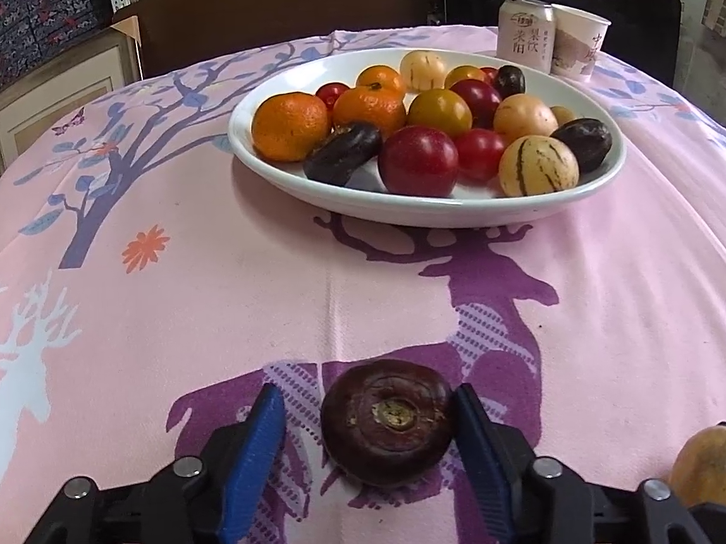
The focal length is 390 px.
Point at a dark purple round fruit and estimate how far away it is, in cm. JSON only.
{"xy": [387, 429], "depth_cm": 10.6}
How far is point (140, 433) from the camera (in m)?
0.125
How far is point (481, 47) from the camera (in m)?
0.421
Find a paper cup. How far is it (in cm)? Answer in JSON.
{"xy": [580, 33], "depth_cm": 30.2}
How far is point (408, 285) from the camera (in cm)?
16.5
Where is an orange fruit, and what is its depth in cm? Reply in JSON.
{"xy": [289, 124], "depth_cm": 19.1}
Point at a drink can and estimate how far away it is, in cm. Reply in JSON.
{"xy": [524, 21], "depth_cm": 30.5}
